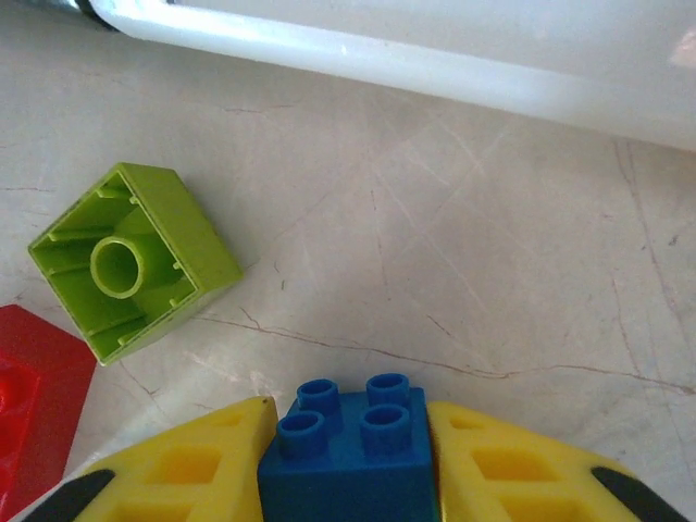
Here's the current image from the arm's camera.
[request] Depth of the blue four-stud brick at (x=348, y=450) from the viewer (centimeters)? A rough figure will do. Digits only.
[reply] 8
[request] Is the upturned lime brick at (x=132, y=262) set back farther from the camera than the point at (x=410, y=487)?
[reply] Yes.
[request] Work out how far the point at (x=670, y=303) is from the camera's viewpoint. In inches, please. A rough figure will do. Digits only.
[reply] 3
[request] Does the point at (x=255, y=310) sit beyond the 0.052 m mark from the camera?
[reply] Yes.
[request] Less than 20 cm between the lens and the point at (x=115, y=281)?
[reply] Yes.
